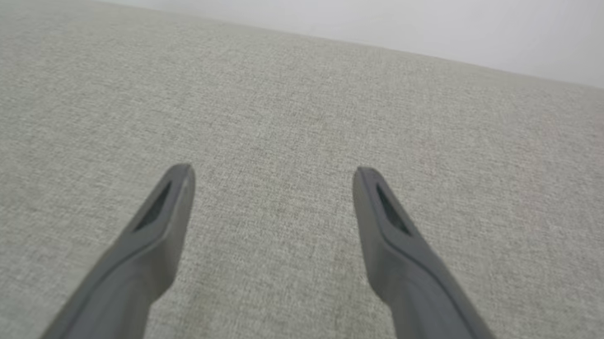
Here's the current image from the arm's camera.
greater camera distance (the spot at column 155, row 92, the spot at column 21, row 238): The spot at column 155, row 92.
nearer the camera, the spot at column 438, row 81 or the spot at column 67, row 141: The spot at column 67, row 141.
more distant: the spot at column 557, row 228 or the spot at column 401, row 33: The spot at column 401, row 33.
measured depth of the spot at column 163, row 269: 8.3 centimeters.
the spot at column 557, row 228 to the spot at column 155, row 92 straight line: 20.9 centimeters.
